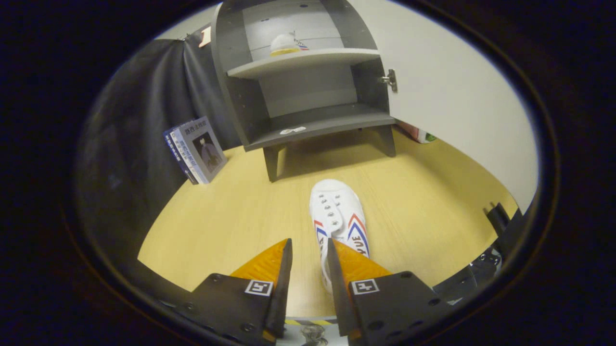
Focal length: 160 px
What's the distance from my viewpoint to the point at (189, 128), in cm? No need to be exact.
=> 39 cm
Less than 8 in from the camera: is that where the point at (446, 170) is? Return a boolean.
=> False
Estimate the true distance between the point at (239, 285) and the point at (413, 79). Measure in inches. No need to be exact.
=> 14 in
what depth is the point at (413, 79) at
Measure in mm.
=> 168 mm
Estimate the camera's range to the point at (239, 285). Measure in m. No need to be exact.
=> 0.06 m
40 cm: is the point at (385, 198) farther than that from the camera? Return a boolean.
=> False
